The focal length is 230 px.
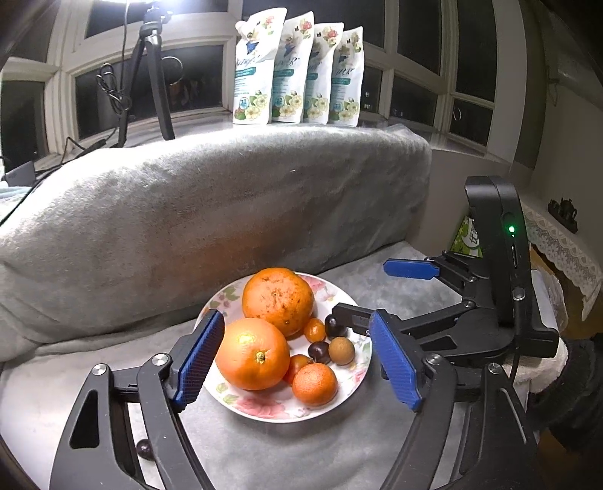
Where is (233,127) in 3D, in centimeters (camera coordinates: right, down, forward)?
(-10.5, -20.2, 33.1)

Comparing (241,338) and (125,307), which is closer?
(241,338)

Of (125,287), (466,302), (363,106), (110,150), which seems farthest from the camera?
(363,106)

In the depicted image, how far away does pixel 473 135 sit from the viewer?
1.232m

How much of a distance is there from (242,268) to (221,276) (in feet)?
0.085

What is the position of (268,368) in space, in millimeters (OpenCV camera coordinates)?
(-21, 86, 153)

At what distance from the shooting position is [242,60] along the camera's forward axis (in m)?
0.294

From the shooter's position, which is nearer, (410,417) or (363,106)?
(410,417)

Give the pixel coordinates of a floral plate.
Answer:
[345,300]

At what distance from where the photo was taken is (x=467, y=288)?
13.7cm

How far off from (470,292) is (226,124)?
0.433 m

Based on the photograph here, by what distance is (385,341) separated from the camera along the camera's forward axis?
3.80 inches

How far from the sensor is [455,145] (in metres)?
1.371

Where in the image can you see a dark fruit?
(145, 449)

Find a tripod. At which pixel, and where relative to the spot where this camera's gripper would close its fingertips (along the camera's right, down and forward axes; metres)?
(154, 75), offset (-0.170, -0.244, 0.046)

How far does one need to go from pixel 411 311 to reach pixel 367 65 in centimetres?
128.0

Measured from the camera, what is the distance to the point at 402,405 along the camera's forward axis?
175 millimetres

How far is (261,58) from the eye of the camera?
0.272 meters

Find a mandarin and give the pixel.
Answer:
(315, 385)

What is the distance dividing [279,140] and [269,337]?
0.578ft

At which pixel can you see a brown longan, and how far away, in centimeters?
(342, 351), 19.6 centimeters

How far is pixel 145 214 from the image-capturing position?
0.526 feet
